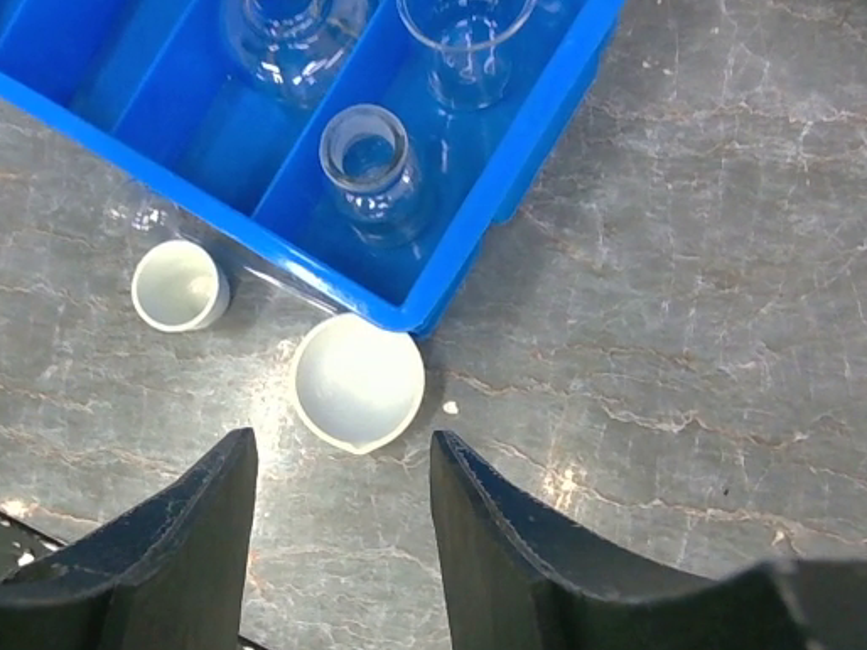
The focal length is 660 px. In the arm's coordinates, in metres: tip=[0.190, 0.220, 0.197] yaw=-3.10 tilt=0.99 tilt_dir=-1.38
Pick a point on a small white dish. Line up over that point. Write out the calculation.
Small white dish: at (356, 372)
Going straight down, the gripper lands at: (427, 431)
Error right in the picture: about -0.032 m
Error up in the picture: about 0.028 m
Picture right, in the arm's axes = (cos(yaw), sin(yaw)) = (cos(-3.10), sin(-3.10)) = (-0.999, -0.042)
Picture up, in the arm's axes = (-sin(yaw), cos(yaw)) = (0.042, -0.999)
Move = error right * picture right + error up * picture up = -0.032 * (-0.999, -0.042) + 0.028 * (0.042, -0.999) = (0.033, -0.027) m
Target = tip + move = (0.190, 0.220) + (0.033, -0.027) = (0.223, 0.193) m
Length of the move = sqrt(0.033^2 + (-0.027)^2) = 0.043 m
Lined up already (within 0.02 m)? 0.043 >= 0.02, so no
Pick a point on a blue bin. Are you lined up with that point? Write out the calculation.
Blue bin: at (96, 37)
Going straight down, the gripper lands at: (427, 431)
Error right in the picture: about -0.175 m
Error up in the picture: about 0.216 m
Picture right, in the arm's axes = (cos(yaw), sin(yaw)) = (cos(-3.10), sin(-3.10)) = (-0.999, -0.042)
Picture up, in the arm's axes = (-sin(yaw), cos(yaw)) = (0.042, -0.999)
Move = error right * picture right + error up * picture up = -0.175 * (-0.999, -0.042) + 0.216 * (0.042, -0.999) = (0.184, -0.208) m
Target = tip + move = (0.190, 0.220) + (0.184, -0.208) = (0.374, 0.012) m
Length of the move = sqrt(0.184^2 + (-0.208)^2) = 0.278 m
Lined up (within 0.02 m)? 0.278 >= 0.02, so no
